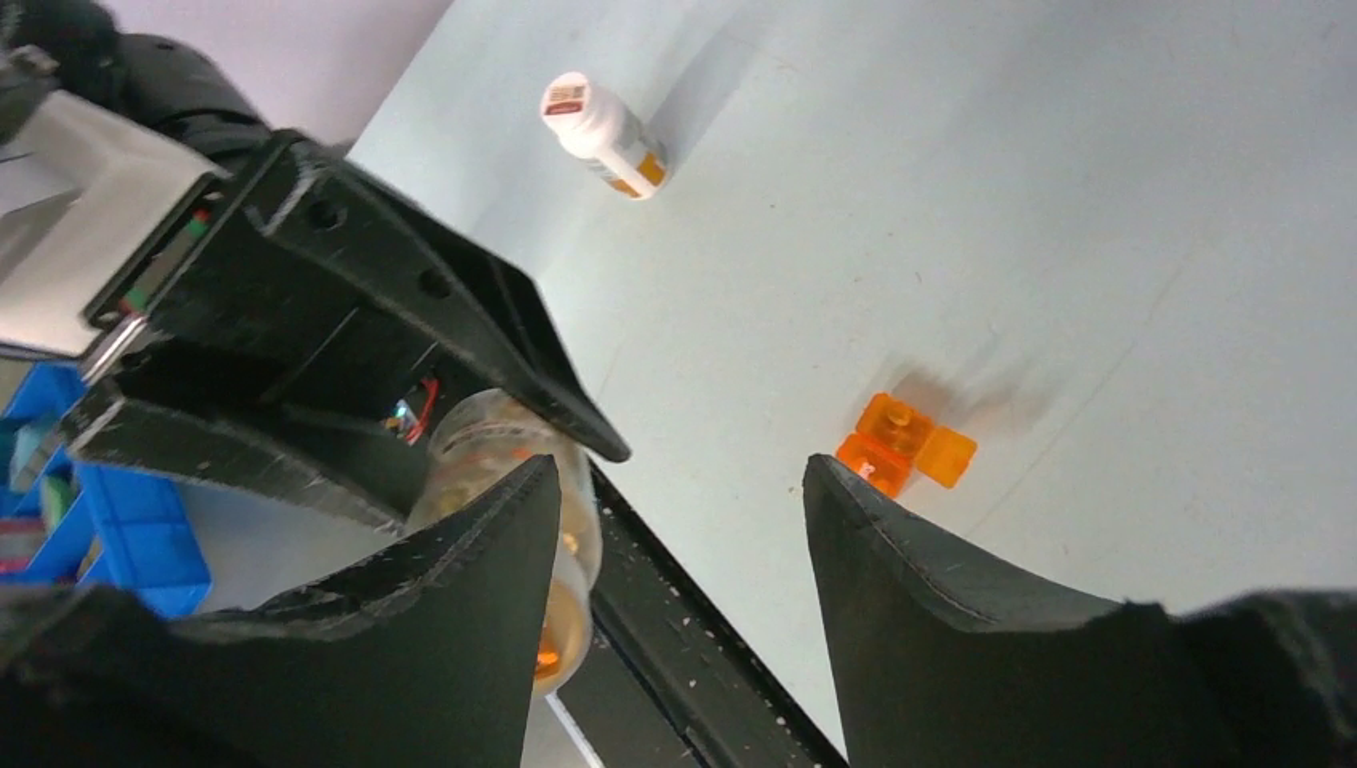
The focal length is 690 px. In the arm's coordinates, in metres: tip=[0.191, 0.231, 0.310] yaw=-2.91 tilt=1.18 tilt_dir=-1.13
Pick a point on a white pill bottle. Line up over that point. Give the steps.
White pill bottle: pixel (600, 132)
Going straight down, the gripper lands at: (904, 526)
Gap right in the image ≈ -0.160 m
Gap up in the image ≈ 0.253 m
Image right, in the arm's axes = (cos(yaw), sin(yaw)) = (cos(-2.91), sin(-2.91)) = (-0.973, -0.230)
Image up, in the arm's axes = (-sin(yaw), cos(yaw)) = (0.230, -0.973)
Move = gap right · image right + gap up · image up = -0.160 · (-0.973, -0.230) + 0.253 · (0.230, -0.973) = (0.214, -0.209) m
Target = tip + move = (0.191, 0.231) + (0.214, -0.209) = (0.405, 0.022) m
Length of the move = √(0.214² + (-0.209)²) = 0.299 m
Lined up already (within 0.02 m)? 0.299 ≥ 0.02, so no
